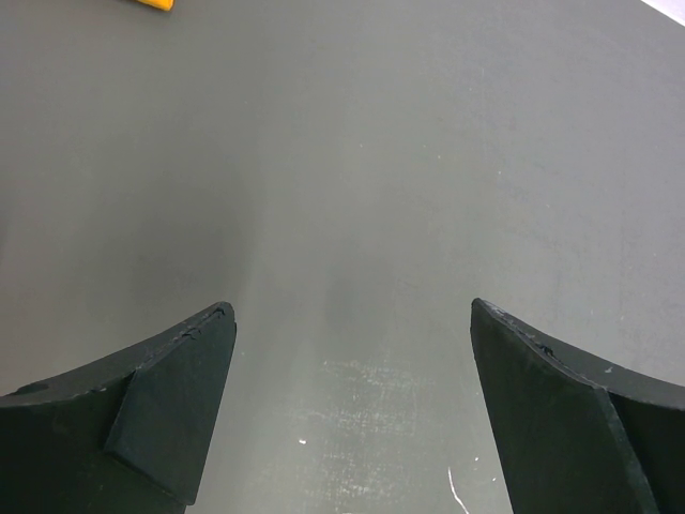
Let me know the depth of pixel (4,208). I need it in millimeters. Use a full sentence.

Looking through the camera, pixel (4,208) is about 218 millimeters away.

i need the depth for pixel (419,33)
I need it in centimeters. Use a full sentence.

The camera sees pixel (419,33) at a depth of 33.2 centimeters.

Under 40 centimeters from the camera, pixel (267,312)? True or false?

true

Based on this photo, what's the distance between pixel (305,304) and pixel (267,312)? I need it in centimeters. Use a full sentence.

The estimated distance from pixel (267,312) to pixel (305,304) is 2.5 centimeters.

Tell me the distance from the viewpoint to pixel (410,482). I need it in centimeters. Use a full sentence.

Looking through the camera, pixel (410,482) is about 27.6 centimeters away.

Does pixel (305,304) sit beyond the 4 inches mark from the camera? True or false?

true

